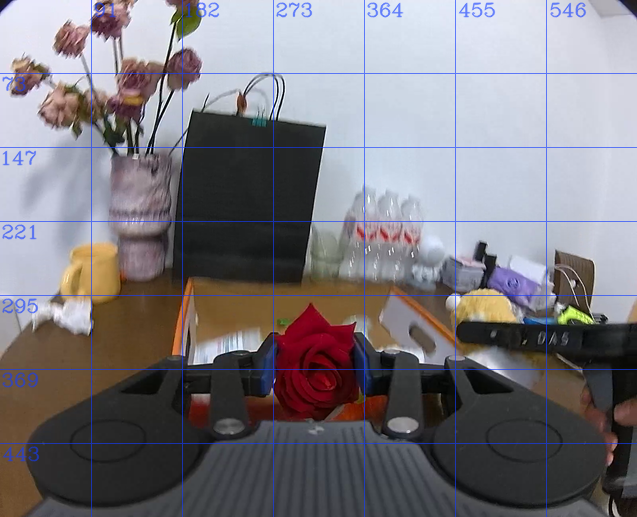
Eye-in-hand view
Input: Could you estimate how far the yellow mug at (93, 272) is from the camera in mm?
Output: 384 mm
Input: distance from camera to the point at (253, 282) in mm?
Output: 567 mm
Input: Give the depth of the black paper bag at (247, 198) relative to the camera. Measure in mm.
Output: 519 mm
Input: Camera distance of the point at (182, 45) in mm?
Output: 461 mm
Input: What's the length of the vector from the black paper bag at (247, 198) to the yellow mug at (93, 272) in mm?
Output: 305 mm
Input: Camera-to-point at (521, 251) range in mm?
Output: 911 mm
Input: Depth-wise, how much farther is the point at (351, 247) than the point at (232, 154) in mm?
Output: 187 mm
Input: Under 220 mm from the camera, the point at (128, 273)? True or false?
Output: false
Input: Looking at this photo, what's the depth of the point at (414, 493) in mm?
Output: 39 mm
